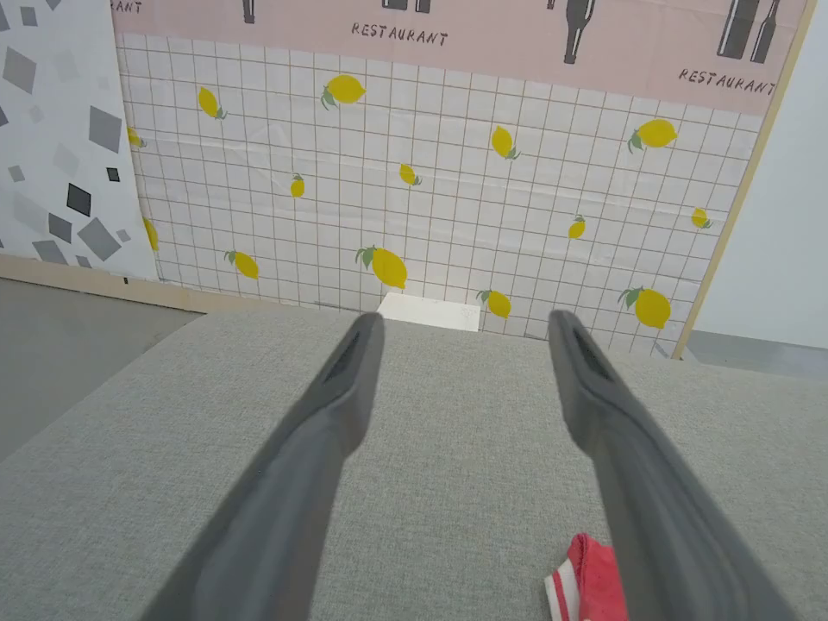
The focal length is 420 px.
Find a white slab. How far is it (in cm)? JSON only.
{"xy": [412, 309], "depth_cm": 92.3}
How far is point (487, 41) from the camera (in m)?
0.74
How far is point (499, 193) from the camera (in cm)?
85.5
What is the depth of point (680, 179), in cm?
80.5
